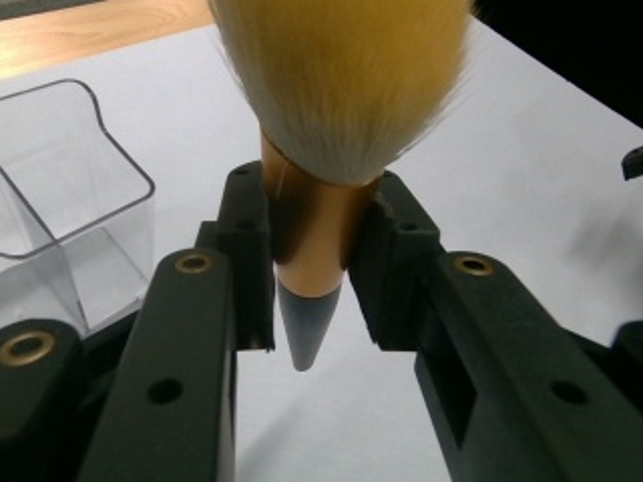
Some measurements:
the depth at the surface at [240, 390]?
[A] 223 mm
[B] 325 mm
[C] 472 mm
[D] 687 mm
[A] 223 mm
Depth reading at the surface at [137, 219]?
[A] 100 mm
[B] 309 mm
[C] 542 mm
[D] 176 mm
[D] 176 mm
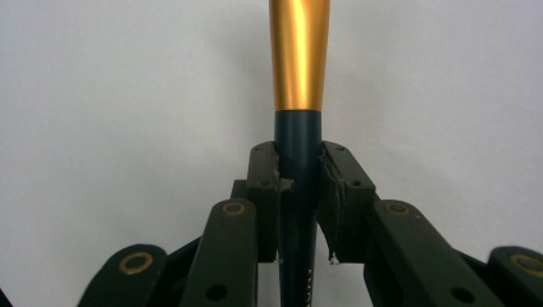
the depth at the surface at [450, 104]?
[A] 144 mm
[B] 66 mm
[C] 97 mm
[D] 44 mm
[A] 144 mm
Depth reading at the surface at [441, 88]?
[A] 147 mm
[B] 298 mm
[A] 147 mm
